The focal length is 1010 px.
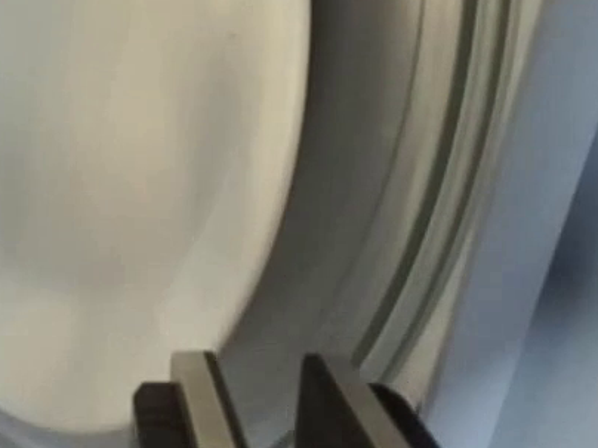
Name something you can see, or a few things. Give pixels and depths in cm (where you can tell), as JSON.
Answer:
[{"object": "glass turntable", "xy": [385, 48]}, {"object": "white plate", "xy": [77, 64], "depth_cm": 22.1}]

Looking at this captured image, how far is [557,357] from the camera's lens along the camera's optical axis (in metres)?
0.218

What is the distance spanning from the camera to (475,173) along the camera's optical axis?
0.552ft

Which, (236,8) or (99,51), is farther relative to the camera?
(99,51)

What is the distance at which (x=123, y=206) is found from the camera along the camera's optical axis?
0.707 feet

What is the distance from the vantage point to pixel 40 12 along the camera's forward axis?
0.228 metres

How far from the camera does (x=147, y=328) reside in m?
0.214

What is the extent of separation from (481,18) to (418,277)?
41 millimetres

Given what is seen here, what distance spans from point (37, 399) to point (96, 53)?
0.273ft

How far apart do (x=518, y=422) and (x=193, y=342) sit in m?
0.072

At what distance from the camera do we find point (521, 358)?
223 millimetres

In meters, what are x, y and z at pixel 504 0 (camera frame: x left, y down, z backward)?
(-0.028, -0.031, -0.158)

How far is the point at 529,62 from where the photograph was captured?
0.162 m

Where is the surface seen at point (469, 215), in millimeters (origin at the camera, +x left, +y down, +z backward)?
(-26, -1, -171)

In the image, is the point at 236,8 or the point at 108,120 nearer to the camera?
the point at 236,8

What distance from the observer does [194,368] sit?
6.33 inches

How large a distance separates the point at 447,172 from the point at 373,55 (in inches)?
0.86

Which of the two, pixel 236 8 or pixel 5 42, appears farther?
pixel 5 42
